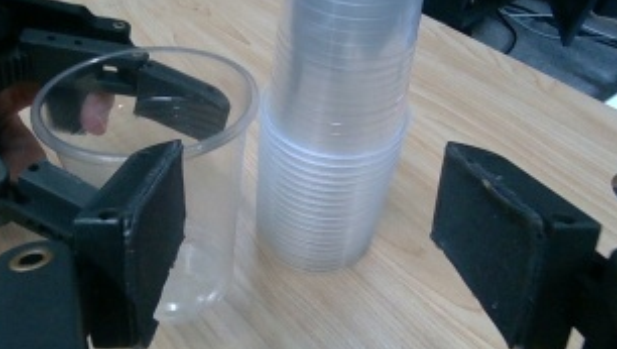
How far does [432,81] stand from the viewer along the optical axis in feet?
1.31

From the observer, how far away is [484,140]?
34.8 cm

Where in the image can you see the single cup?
[210, 212]

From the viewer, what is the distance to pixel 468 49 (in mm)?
443

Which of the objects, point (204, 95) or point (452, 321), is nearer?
point (204, 95)

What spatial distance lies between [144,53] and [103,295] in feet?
0.40

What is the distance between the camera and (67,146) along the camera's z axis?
0.13 meters

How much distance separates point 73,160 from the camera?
0.13 m

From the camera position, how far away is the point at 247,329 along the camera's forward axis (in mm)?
225

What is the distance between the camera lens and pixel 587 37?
1781 mm

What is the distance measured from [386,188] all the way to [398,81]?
0.204ft

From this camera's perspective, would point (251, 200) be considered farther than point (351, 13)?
Yes

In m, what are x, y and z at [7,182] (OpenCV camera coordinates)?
(-0.087, 0.002, 0.118)

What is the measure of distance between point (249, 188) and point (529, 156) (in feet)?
0.69

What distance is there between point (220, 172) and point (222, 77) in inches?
1.62

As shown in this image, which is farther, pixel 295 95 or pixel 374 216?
pixel 374 216

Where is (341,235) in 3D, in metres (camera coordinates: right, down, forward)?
(0.016, 0.031, 0.227)

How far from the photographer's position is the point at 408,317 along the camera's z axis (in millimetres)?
240
